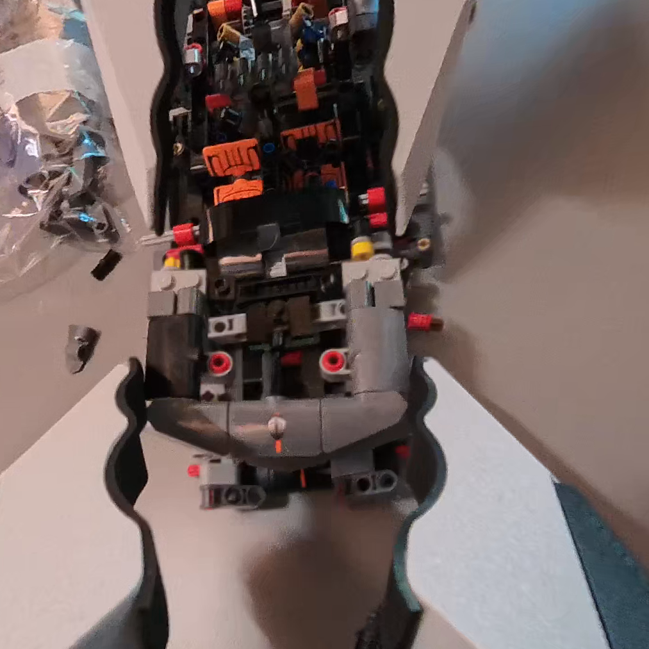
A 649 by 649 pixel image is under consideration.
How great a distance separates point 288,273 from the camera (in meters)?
0.176

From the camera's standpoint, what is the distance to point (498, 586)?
0.226 feet

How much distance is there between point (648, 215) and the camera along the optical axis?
0.226m

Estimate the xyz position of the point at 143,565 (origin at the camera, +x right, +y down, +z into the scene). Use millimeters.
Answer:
(-26, 35, 67)

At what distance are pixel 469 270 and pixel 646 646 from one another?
175 millimetres

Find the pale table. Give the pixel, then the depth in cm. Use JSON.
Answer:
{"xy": [627, 264], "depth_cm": 21.8}

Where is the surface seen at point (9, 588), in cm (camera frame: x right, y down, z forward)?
(-4.3, 3.6, 6.2)

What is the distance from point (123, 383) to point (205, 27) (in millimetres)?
222

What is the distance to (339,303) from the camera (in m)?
0.163

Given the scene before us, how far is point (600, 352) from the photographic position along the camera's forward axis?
0.665 feet

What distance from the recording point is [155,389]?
136 millimetres

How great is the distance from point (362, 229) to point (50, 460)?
0.128 metres

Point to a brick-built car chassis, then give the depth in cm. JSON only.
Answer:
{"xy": [274, 264], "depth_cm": 17.7}

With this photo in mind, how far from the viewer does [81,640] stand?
5.6 cm

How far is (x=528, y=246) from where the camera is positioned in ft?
0.744
